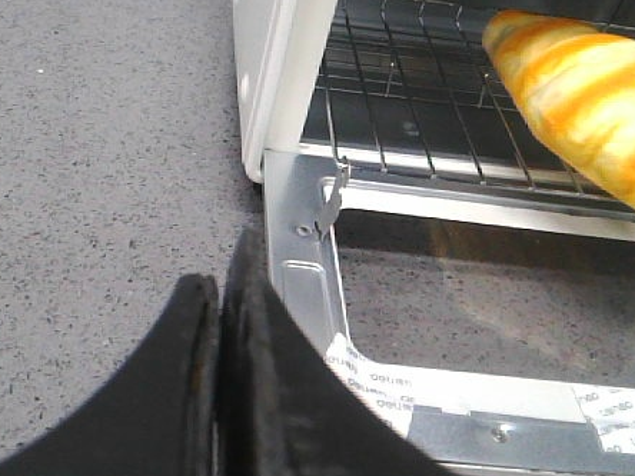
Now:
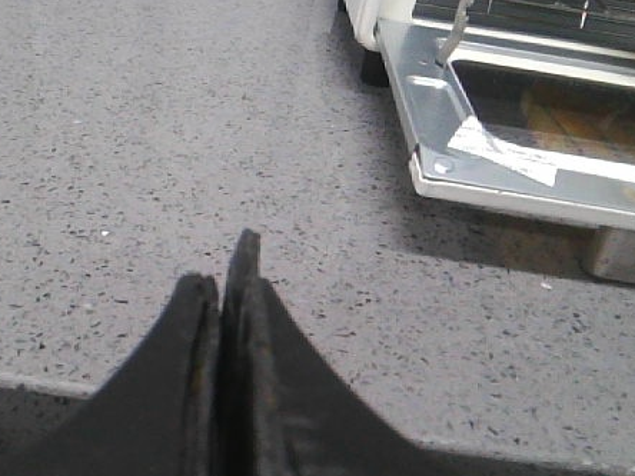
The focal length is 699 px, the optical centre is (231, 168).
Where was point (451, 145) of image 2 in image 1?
hidden
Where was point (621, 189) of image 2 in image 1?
[472, 429]
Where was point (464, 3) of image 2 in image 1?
[342, 169]
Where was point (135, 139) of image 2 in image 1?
[5, 342]
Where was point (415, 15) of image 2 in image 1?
[303, 138]
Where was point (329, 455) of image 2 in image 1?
on the gripper
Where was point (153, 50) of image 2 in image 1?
[36, 172]
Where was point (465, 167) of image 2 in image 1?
hidden
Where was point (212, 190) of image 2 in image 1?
hidden
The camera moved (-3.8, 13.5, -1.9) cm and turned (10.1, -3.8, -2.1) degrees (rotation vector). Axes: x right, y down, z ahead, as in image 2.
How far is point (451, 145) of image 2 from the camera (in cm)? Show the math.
In image 1: hidden, so can't triangulate
Depth by eye ≈ 26.5 cm
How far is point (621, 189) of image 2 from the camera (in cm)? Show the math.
In image 1: (472, 429)
Lens distortion: small
With the camera's turn undone = (472, 429) rotated by (-10.1, 3.8, 2.1) degrees = (537, 602)
Shift in y = 602 − 189 = 413 px
Pixels from centre = 602 − 168 = 434 px
Depth = (focal length × move down − pixels from centre × move ahead) ÷ shift = (699 × 13.5 − 434 × (-1.9)) ÷ 413 = (9436.5 − (-824.6)) ÷ 413 = 10261.1 ÷ 413 = 24.8 cm
